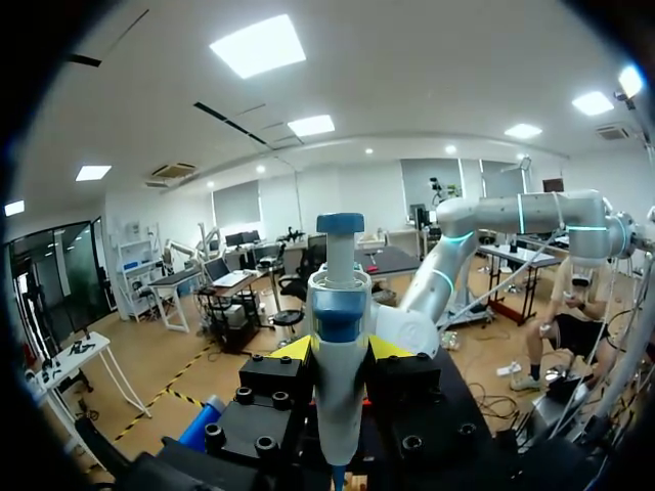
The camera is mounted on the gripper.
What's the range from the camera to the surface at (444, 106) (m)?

2.134

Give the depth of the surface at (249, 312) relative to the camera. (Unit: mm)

2668

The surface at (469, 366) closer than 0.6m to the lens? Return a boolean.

false

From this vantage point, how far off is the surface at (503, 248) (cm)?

214.7

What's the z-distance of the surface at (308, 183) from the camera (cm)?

504.7

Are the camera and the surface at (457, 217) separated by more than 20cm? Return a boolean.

true

